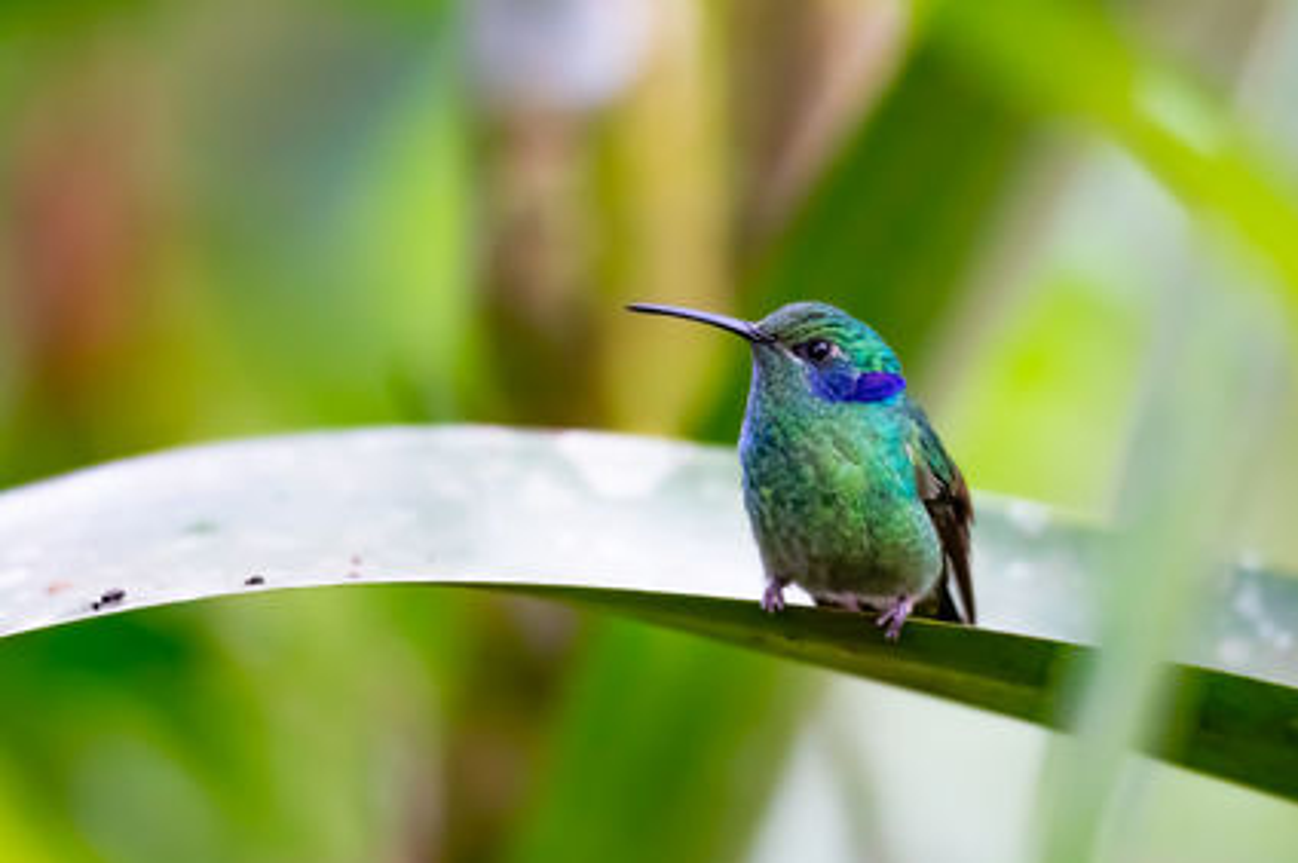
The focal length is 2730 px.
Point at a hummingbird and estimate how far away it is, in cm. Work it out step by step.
Pixel: (846, 472)
Opposite edges: (766, 316), (922, 613)
Apparent size = √((922 - 766)² + (613 - 316)²) = 335 px
Actual size ≈ 4.9 cm
Depth = focal length · actual size / apparent size = 2730 · 4.9 / 335 = 39.9 cm
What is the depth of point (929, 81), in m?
0.372
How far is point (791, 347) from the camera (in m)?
0.384
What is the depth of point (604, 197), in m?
0.439
